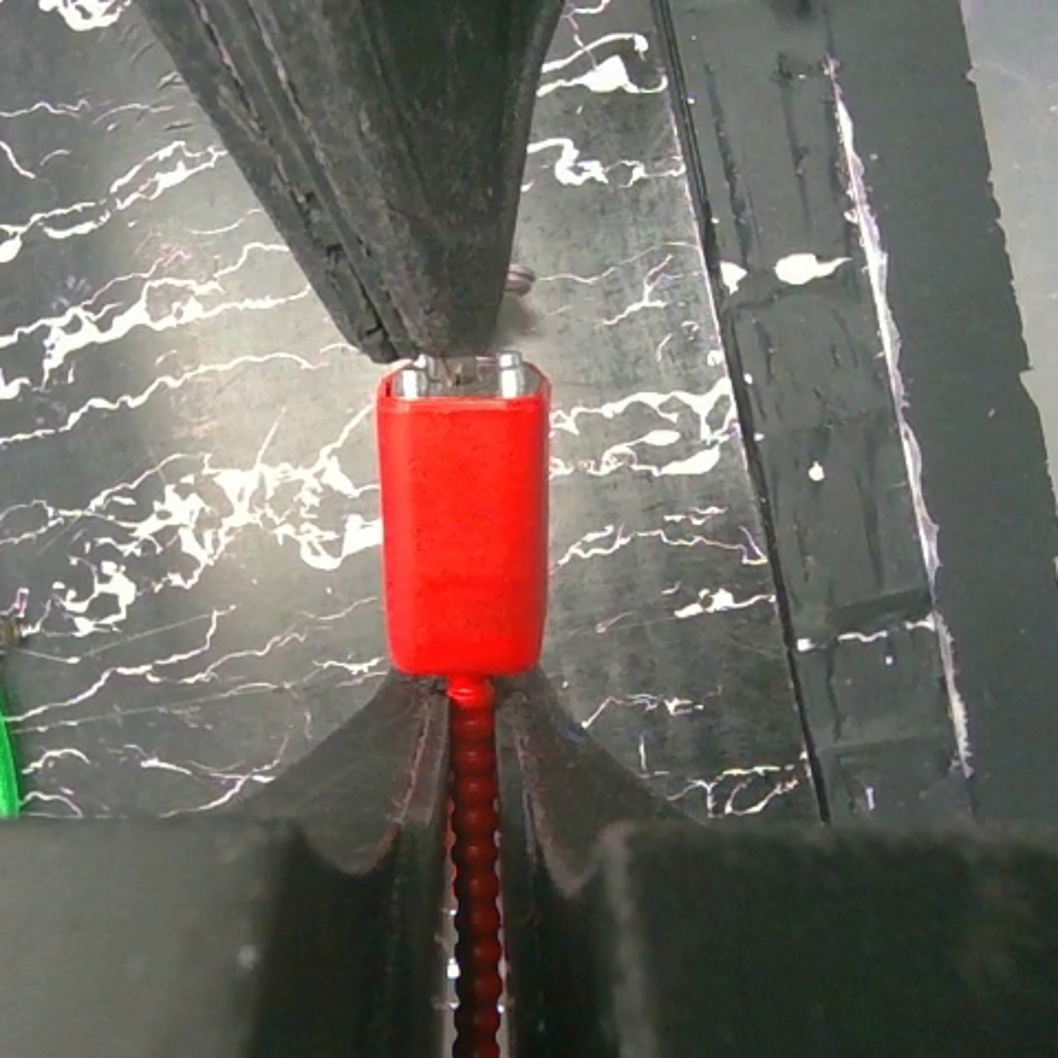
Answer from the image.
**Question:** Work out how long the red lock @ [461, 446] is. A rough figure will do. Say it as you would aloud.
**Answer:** three centimetres

